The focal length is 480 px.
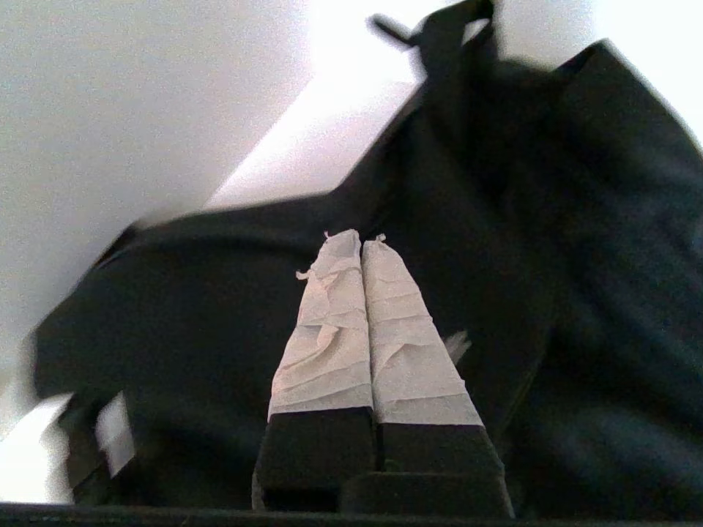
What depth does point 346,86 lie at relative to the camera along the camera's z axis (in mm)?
511

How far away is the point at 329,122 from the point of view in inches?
18.84

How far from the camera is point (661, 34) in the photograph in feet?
1.305

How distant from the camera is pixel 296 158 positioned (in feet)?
1.462

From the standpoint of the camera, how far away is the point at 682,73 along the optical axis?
41.0cm

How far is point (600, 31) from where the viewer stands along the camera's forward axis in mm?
414

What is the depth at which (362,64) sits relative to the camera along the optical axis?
0.518 meters
